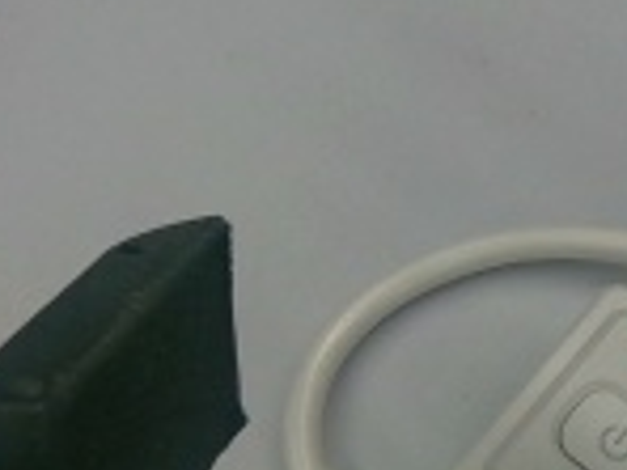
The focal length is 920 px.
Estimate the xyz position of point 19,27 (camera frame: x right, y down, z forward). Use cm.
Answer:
(-7.1, -5.2, 24.7)

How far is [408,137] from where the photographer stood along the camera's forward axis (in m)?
0.208

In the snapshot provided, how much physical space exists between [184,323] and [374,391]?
0.099m

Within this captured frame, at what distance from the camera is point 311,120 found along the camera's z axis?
8.47 inches

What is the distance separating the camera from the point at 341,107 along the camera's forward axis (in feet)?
0.705

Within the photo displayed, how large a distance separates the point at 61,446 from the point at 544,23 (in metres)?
0.175

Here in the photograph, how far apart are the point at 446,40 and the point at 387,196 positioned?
1.73 inches

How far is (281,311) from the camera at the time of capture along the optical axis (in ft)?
0.640

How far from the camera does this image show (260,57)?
227 millimetres

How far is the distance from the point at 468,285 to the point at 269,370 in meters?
0.043

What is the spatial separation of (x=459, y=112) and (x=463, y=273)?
0.043 meters

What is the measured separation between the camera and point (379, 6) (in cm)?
22.7

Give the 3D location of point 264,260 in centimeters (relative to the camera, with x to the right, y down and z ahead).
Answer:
(-0.9, 0.5, 20.2)

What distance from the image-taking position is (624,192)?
7.46 inches

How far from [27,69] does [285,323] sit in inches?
3.82

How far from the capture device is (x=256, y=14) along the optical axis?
0.764ft

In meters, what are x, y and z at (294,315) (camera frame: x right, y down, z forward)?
(-0.003, 0.016, 0.194)

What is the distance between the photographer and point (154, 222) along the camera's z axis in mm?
212
